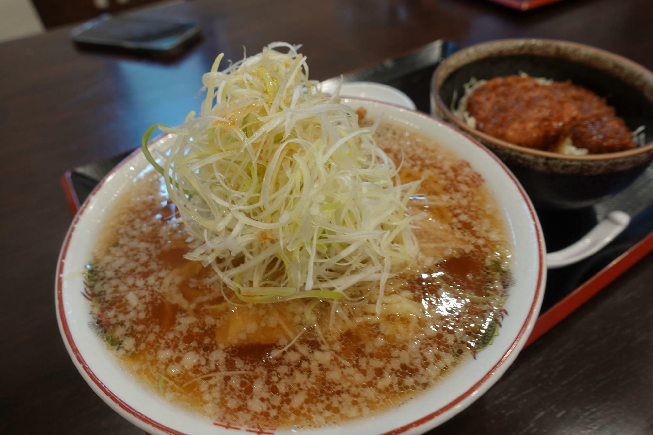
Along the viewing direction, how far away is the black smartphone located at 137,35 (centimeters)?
45.7 cm
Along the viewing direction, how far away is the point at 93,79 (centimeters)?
42.2 cm
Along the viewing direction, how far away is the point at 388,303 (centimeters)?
17.8 cm
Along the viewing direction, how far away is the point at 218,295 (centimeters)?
18.7 cm
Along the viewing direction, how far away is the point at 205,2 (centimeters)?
52.5 cm
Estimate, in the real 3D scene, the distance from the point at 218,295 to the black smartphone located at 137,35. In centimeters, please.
37.1 cm
